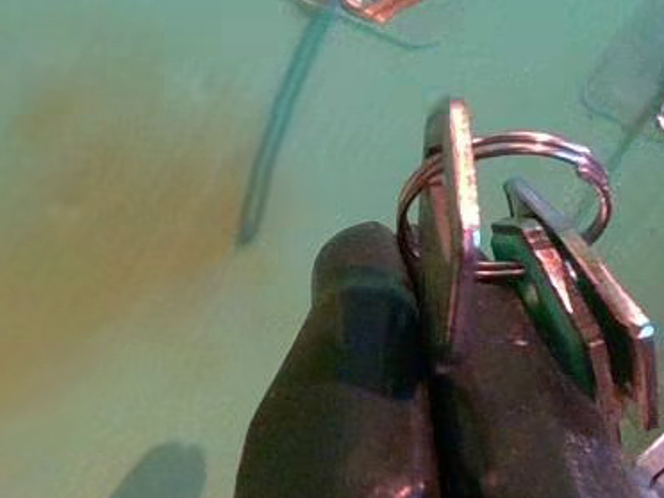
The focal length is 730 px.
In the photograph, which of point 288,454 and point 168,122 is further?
point 168,122

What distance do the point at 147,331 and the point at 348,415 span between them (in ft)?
0.28

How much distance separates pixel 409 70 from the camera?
13.5 cm

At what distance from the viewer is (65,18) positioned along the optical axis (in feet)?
0.34

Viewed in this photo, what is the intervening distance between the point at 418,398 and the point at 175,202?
0.07 metres

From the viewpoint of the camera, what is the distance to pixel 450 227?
0.07 metres

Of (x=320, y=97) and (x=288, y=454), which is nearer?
(x=288, y=454)

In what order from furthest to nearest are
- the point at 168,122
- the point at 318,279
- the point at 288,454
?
the point at 168,122
the point at 318,279
the point at 288,454

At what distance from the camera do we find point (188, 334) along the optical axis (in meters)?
0.15

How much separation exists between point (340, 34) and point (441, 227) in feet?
0.20

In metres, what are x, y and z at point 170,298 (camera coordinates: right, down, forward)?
(-0.031, 0.009, 0.140)

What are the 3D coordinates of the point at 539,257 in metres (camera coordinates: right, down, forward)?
(0.022, 0.001, 0.078)

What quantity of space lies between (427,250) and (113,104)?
62mm

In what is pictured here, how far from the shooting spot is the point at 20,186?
11.6cm

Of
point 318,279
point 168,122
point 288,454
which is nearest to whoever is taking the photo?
point 288,454

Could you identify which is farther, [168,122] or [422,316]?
[168,122]

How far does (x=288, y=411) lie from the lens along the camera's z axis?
6.7cm

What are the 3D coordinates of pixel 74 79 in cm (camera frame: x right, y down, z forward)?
(-3.9, -2.6, 10.9)

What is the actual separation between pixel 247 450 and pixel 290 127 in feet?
0.24

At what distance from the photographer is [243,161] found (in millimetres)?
131

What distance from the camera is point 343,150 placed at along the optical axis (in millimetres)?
139

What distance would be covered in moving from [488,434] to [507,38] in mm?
99

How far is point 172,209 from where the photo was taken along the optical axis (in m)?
0.13
